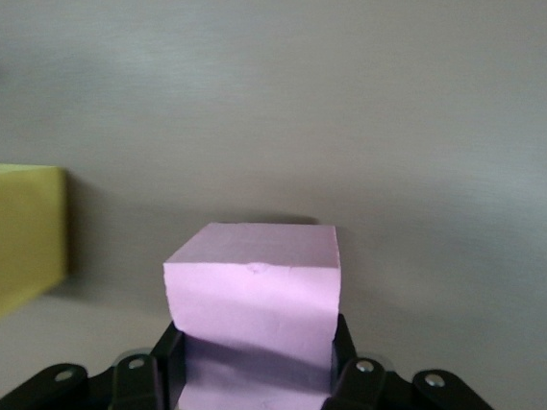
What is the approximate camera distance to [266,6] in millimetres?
179

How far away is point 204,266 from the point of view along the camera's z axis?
0.130 meters

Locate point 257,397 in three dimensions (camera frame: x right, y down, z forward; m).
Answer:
(-0.006, 0.071, 0.138)

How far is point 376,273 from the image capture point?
19.8 cm

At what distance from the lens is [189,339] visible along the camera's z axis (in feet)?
0.448

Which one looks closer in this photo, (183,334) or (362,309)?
(183,334)

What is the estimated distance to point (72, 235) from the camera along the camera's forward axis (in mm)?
205

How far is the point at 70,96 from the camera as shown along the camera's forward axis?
0.632ft

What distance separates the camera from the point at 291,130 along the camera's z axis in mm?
188

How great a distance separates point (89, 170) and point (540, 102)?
23.2cm

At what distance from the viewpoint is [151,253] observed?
204 millimetres

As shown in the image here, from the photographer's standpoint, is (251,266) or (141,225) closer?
(251,266)

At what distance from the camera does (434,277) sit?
19.7 cm

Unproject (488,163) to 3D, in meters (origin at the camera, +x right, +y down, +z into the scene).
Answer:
(0.110, -0.021, 0.185)

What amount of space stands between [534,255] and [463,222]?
43 millimetres

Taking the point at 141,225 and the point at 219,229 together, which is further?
the point at 141,225

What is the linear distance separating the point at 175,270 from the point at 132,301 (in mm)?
95

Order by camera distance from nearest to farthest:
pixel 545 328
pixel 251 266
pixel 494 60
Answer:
pixel 251 266 < pixel 494 60 < pixel 545 328

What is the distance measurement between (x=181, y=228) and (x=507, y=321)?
18.4 centimetres

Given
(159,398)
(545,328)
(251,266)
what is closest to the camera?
(159,398)

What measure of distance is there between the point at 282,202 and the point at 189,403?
0.329ft

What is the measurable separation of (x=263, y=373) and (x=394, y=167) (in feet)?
0.382

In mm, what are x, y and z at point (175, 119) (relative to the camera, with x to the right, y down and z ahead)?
(-50, -44, 191)
